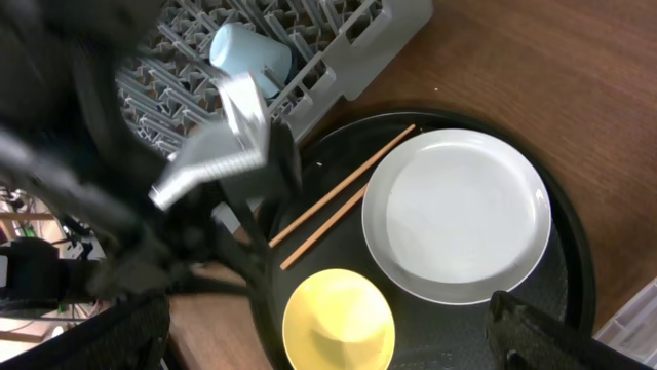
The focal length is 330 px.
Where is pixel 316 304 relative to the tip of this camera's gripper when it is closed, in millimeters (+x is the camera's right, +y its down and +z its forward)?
(-10, 102, 282)

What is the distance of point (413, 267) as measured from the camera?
1.200 feet

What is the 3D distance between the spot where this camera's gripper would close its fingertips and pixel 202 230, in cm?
11.1

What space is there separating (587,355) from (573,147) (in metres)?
0.363

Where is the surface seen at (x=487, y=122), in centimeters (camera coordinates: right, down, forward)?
(18.7, -7.1, 38.3)

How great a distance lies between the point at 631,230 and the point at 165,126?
614 millimetres

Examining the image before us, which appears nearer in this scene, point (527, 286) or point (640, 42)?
point (527, 286)

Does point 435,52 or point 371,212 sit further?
point 435,52

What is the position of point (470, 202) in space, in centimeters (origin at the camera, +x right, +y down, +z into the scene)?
(15.8, 2.0, 36.2)

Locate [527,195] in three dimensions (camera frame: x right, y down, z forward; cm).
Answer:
(20.7, 1.2, 34.0)

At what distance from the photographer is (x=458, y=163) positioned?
0.377 meters

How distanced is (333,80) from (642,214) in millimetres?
339

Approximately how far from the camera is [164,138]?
54.2 centimetres

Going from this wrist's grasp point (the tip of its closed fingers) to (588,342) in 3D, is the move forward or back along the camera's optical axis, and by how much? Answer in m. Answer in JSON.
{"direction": "back", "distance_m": 0.031}

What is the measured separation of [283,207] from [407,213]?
161 mm

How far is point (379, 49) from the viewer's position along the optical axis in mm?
417

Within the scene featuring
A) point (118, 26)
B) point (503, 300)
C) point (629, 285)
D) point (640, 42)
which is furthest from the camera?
point (640, 42)

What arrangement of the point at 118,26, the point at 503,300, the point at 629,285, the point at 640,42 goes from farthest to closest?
the point at 640,42
the point at 629,285
the point at 118,26
the point at 503,300

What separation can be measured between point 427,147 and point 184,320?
1.307 feet

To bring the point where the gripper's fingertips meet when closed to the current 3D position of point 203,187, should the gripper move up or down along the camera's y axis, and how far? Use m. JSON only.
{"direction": "up", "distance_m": 0.033}

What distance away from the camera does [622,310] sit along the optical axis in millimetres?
292

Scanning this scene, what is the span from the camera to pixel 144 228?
17.6cm

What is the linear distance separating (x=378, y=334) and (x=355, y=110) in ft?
0.904

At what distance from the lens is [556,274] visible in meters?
0.317

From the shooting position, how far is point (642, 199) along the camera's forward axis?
31.4cm

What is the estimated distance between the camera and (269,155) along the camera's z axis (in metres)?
0.171
